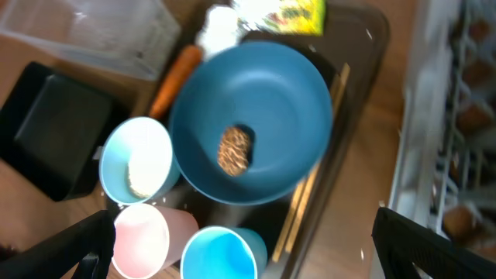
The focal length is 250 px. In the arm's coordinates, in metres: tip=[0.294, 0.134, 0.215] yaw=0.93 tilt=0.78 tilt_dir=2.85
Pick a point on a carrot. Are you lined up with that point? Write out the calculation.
Carrot: pixel (188, 60)
Going straight down, the gripper lands at: (306, 219)
Gap right in the image ≈ -0.157 m
Gap up in the image ≈ 0.227 m
Image right, in the arm's axes = (cos(yaw), sin(yaw)) = (cos(0.93), sin(0.93)) = (0.598, 0.802)
Image up, in the arm's axes = (-sin(yaw), cos(yaw)) = (-0.802, 0.598)
Move = gap right × image right + gap up × image up = -0.157 × (0.598, 0.802) + 0.227 × (-0.802, 0.598) = (-0.276, 0.010) m
Target = tip + move = (0.294, 0.134) + (-0.276, 0.010) = (0.018, 0.144) m
Distance to move = √((-0.276)² + 0.010²) = 0.276 m
Lined up (within 0.02 m)? 0.276 ≥ 0.02, so no
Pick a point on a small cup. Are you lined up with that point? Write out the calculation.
Small cup: pixel (140, 135)
Going straight down, the gripper lands at: (306, 219)
Gap right in the image ≈ -0.225 m
Gap up in the image ≈ 0.115 m
Image right, in the arm's axes = (cos(yaw), sin(yaw)) = (cos(0.93), sin(0.93)) = (0.598, 0.802)
Image up, in the arm's axes = (-sin(yaw), cos(yaw)) = (-0.802, 0.598)
Move = gap right × image right + gap up × image up = -0.225 × (0.598, 0.802) + 0.115 × (-0.802, 0.598) = (-0.227, -0.112) m
Target = tip + move = (0.294, 0.134) + (-0.227, -0.112) = (0.067, 0.022) m
Distance to move = √((-0.227)² + (-0.112)²) = 0.253 m
Lined up (within 0.02 m)? 0.253 ≥ 0.02, so no
